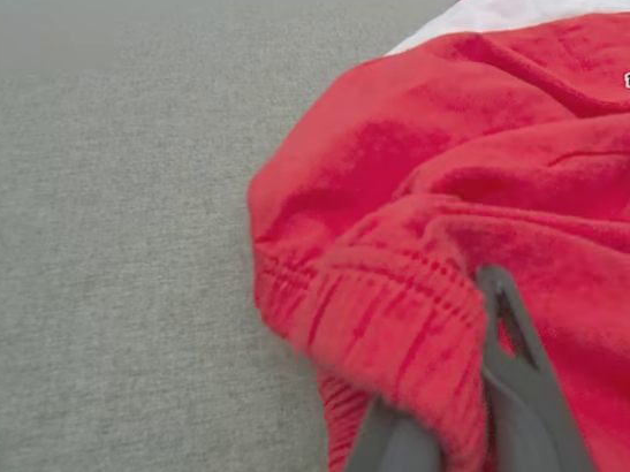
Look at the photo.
Input: which one is more distant the surface at (x=142, y=121) or the surface at (x=532, y=116)
Output: the surface at (x=142, y=121)
Input: Report the depth value at the surface at (x=162, y=294). Say it as you would aloud.
Output: twenty centimetres
Input: What's the z-distance of the surface at (x=453, y=30) from the camera? Say it as you would aloud.
Output: twenty-five centimetres
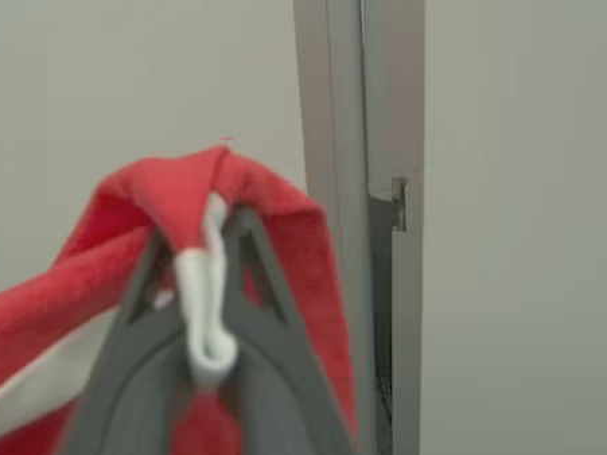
Input: which one is more distant the surface at (x=428, y=377) or the metal post seen at (x=347, y=47)
Output: the surface at (x=428, y=377)
Input: Report the depth value at the surface at (x=491, y=338). Say it as you would aloud.
Output: forty-four centimetres
Input: What's the z-distance of the surface at (x=431, y=240) from the camera? Say it as you would aloud.
Output: forty-two centimetres
